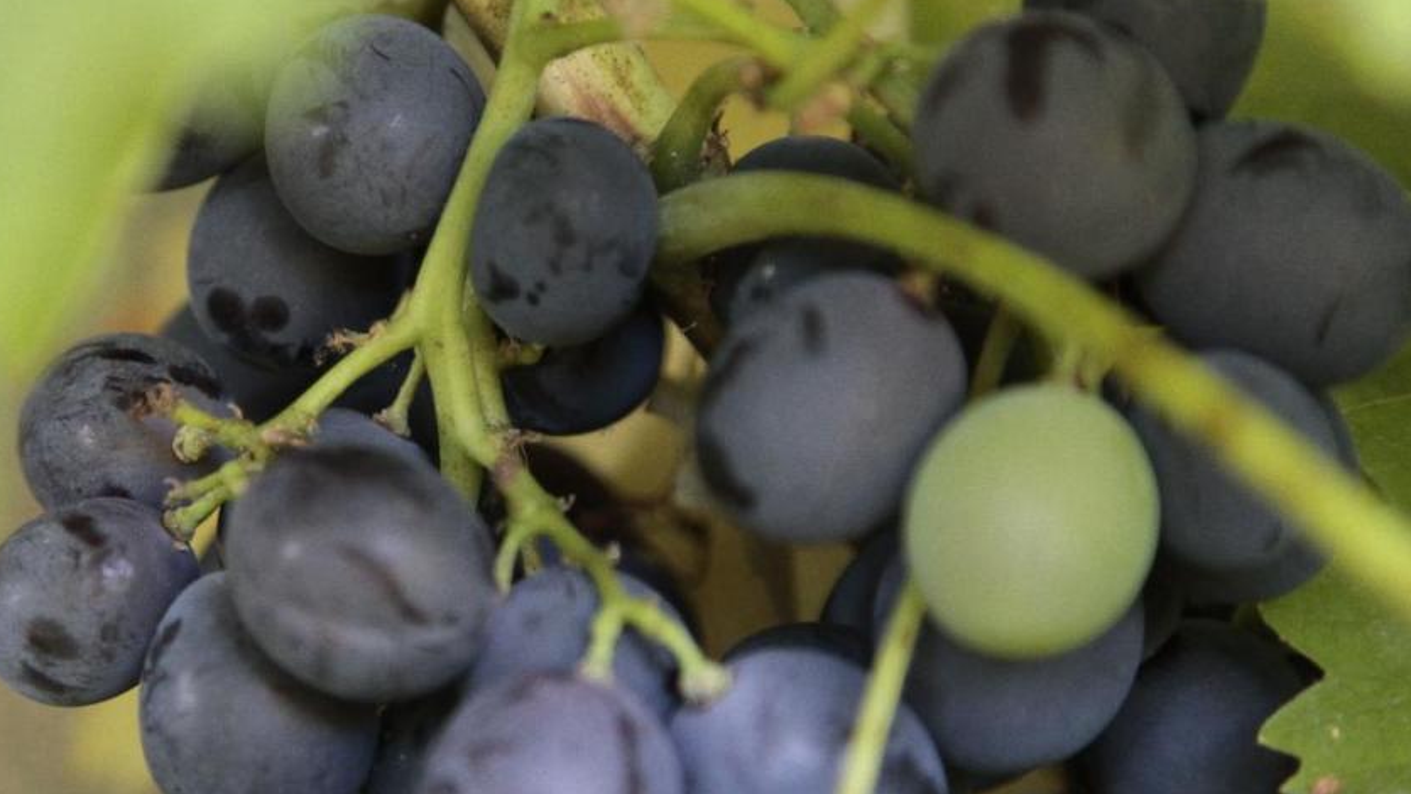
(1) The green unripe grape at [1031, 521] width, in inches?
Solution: Around 0.6 in across.
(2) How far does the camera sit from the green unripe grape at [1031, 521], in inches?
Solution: Approximately 6.1 in.
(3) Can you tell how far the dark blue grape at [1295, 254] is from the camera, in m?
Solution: 0.168 m, roughly.
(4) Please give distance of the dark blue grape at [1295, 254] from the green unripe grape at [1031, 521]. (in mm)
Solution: Around 27 mm, point to point.
